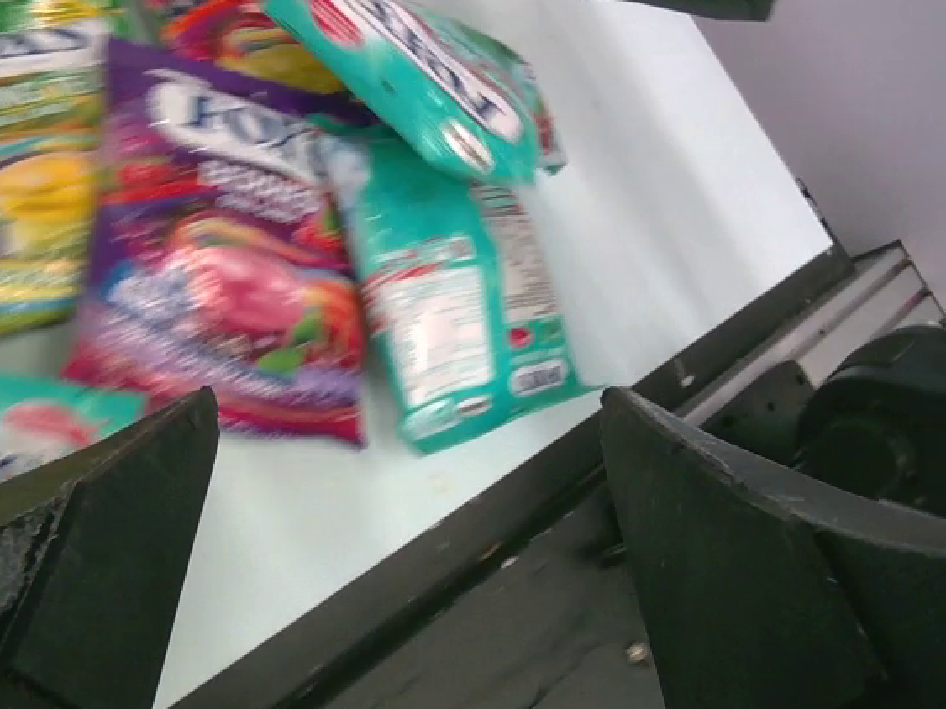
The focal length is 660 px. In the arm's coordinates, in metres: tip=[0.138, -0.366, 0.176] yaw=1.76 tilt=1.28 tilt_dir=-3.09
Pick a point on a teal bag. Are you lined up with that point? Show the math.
Teal bag: at (451, 269)
Going straight down, the gripper lands at: (256, 493)
Gap right in the picture: about 0.077 m
Gap up in the picture: about 0.104 m
Picture right, in the arm's axes = (cos(yaw), sin(yaw)) = (cos(1.76), sin(1.76)) = (-0.188, 0.982)
Picture up, in the arm's axes = (-sin(yaw), cos(yaw)) = (-0.982, -0.188)
Move = gap right * picture right + gap up * picture up = 0.077 * (-0.188, 0.982) + 0.104 * (-0.982, -0.188) = (-0.117, 0.056) m
Target = tip + move = (0.138, -0.366) + (-0.117, 0.056) = (0.021, -0.310) m
Distance to move = sqrt((-0.117)^2 + 0.056^2) = 0.130 m
Lined up (within 0.02 m)? 0.130 >= 0.02, so no
